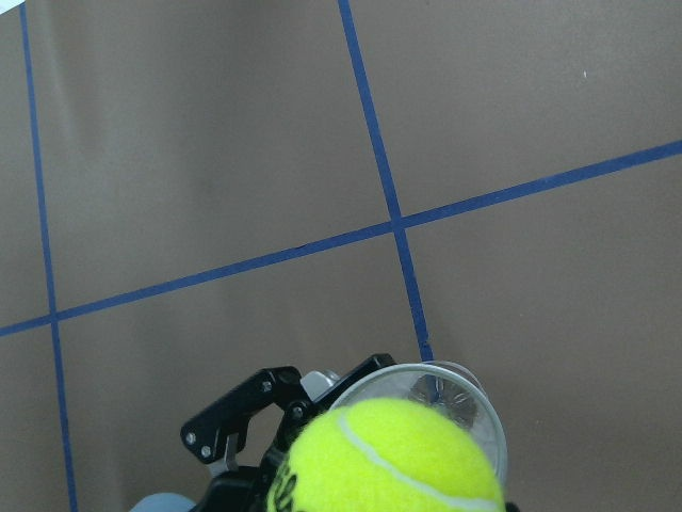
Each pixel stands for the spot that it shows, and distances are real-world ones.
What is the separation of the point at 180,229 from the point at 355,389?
30.2 centimetres

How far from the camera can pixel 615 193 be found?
1.235ft

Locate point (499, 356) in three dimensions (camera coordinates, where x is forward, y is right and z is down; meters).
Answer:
(0.394, 0.127, 0.082)

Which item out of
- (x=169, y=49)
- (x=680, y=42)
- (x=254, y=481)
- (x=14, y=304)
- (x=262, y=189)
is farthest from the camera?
(x=14, y=304)

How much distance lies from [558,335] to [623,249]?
81 mm

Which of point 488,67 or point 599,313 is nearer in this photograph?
point 599,313

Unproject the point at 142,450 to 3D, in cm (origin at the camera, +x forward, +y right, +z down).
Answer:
(49.8, -20.2, 19.9)

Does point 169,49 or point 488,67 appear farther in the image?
point 169,49

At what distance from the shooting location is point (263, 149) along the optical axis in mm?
480

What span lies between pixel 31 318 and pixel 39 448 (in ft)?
0.474

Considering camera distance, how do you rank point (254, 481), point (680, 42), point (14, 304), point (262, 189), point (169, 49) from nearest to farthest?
point (254, 481), point (680, 42), point (262, 189), point (169, 49), point (14, 304)

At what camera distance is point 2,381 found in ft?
1.867

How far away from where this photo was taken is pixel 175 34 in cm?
52.7

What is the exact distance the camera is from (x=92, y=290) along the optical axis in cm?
53.6

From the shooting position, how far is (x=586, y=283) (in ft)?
1.239

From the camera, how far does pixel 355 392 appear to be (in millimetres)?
279

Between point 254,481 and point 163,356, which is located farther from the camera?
point 163,356

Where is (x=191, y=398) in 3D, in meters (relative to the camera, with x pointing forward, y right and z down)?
(0.484, -0.148, 0.142)

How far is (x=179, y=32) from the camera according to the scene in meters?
0.525

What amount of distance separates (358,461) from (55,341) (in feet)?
1.657

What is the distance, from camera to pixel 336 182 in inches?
17.81

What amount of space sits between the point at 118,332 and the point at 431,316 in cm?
32.9

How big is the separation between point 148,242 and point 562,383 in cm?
41.2
